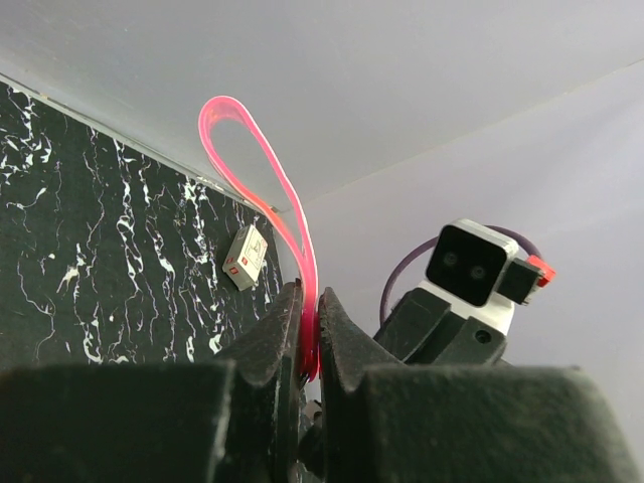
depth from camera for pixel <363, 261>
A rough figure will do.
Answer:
~82 centimeters
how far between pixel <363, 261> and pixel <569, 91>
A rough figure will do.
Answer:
~50 centimeters
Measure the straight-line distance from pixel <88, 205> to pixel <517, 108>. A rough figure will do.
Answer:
~75 centimeters
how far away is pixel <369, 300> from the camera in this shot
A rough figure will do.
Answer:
~80 centimeters
